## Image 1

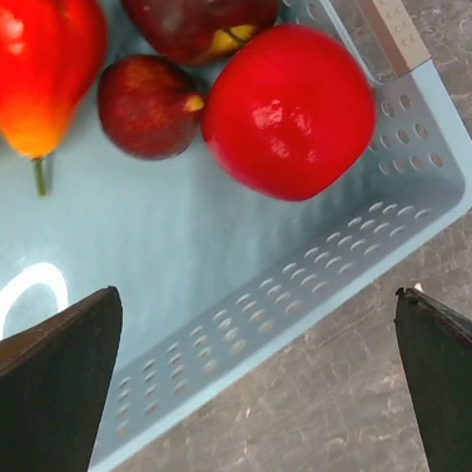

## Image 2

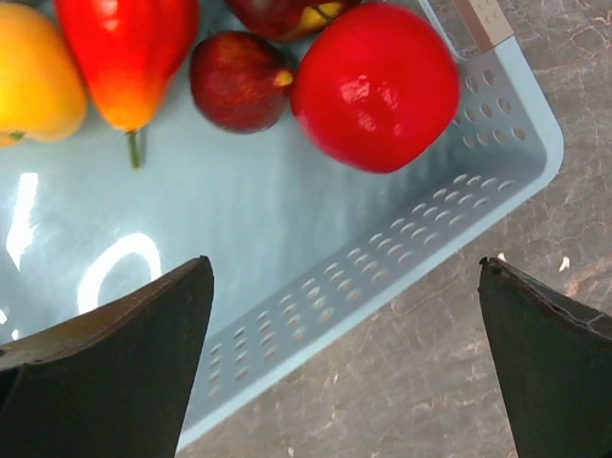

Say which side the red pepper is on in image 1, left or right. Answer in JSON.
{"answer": "left"}
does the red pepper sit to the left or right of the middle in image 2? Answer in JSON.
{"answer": "left"}
